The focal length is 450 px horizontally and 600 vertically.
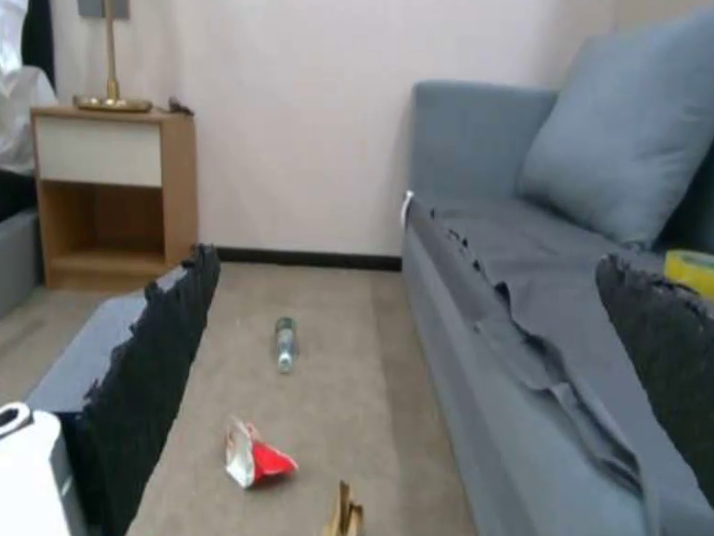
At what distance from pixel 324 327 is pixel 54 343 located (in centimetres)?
72.7

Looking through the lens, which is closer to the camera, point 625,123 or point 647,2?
point 625,123

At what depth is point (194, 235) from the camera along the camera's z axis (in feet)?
5.772

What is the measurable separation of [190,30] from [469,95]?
3.409 feet

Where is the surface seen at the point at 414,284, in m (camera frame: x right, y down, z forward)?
(0.168, 0.035, 1.309)

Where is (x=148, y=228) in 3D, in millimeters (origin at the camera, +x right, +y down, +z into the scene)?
(-801, -114, 1758)

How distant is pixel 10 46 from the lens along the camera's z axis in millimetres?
1438

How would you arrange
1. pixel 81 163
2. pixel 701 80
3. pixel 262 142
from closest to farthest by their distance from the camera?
1. pixel 701 80
2. pixel 81 163
3. pixel 262 142

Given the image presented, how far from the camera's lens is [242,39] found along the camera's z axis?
1689mm

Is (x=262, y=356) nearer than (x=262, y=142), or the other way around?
(x=262, y=356)

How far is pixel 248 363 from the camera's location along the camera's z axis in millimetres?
1193

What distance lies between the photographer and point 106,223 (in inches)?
68.93

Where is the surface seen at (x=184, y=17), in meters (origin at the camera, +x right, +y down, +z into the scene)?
(-0.631, -0.692, 1.668)

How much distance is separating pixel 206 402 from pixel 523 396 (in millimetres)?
760

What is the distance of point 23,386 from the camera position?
1.041 metres

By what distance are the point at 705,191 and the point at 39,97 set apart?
6.612ft

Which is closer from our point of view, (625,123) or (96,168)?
(625,123)

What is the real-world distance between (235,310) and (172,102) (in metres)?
0.672

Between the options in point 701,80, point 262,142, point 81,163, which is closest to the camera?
point 701,80

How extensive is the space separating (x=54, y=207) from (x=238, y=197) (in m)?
0.611

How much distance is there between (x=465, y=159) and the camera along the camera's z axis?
1.626 m

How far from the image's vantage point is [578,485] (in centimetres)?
40.7

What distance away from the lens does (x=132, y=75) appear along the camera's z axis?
1.702m
